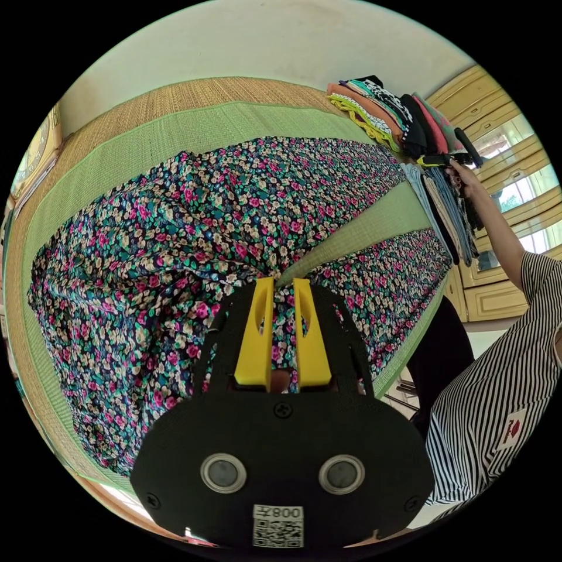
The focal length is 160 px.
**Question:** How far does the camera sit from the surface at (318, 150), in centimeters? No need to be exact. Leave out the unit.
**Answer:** 30

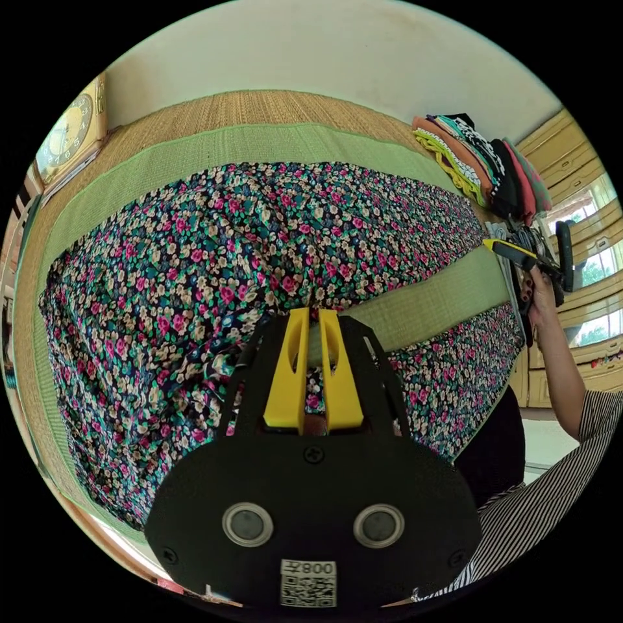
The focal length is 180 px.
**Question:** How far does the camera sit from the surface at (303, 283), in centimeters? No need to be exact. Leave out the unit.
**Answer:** 21

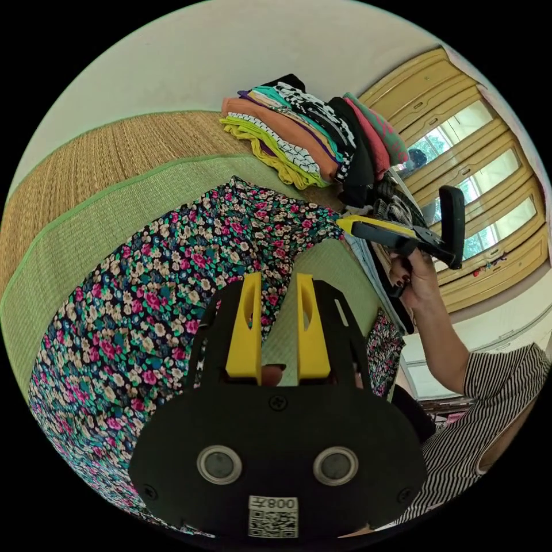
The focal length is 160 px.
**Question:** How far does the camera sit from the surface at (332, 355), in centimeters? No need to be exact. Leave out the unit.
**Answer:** 7

